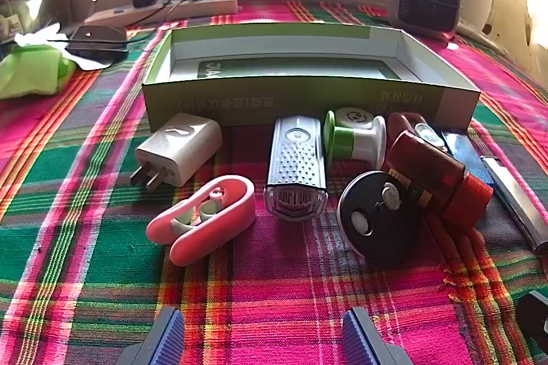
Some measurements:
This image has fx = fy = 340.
Is this statement true or false: the green spool is not to the right of the red-capped bottle @ column 440, row 175? true
If the image is cropped to the columns between its left edge and the power strip's center, is the silver lighter's center inside the crop? no
Turning the camera which way, right or left, would succeed in moving the black round remote toward the centre of the frame? right
Should a planner that only sees the left half of the picture be able to grasp the black round remote? no
Suppose a pointer is wrongly resting on the white charger instead of the green spool. To fix it, should it slide left or right in the picture? right
If a hook dragged the power strip horizontally until it lined up with the picture's centre, would it move right or left? right
